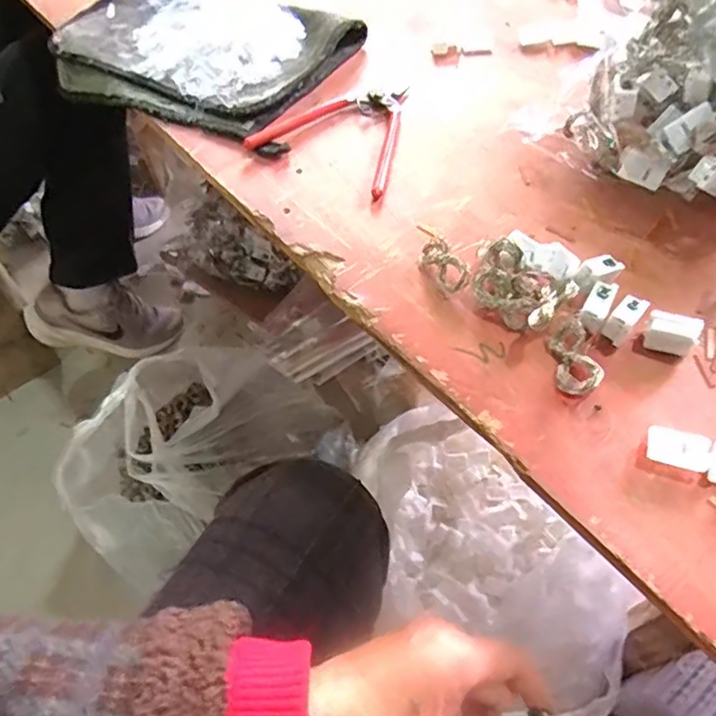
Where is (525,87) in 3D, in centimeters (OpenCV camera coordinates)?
(14.6, -23.7, 50.6)

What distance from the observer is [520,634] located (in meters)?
0.609

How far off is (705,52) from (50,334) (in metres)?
0.939

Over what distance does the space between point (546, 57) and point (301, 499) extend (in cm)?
45.9

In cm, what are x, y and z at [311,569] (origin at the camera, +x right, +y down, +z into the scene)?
(-2.8, 12.8, 35.0)

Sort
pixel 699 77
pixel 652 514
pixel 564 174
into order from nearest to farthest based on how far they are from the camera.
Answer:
1. pixel 652 514
2. pixel 699 77
3. pixel 564 174

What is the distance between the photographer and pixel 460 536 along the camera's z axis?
0.736 meters

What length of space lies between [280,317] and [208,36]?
1.044 feet

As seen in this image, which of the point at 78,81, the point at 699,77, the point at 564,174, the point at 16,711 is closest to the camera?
the point at 16,711

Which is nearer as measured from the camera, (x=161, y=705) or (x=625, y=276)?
(x=161, y=705)

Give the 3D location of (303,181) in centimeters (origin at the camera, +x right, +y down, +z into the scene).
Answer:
(-4.2, -13.6, 44.7)

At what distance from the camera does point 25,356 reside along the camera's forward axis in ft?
3.207

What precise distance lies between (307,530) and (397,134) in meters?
0.317

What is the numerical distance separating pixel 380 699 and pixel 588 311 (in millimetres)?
234

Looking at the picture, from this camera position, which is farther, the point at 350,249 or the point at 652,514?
the point at 350,249

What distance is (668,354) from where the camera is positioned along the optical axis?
0.331m

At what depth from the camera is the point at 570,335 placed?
335 mm

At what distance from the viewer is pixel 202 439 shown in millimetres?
768

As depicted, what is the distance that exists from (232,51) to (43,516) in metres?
0.846

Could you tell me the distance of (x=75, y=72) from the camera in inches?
22.44

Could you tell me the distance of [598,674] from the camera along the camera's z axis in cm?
63.0

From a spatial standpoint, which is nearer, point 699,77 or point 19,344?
point 699,77

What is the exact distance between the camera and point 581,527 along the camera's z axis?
28.4 cm
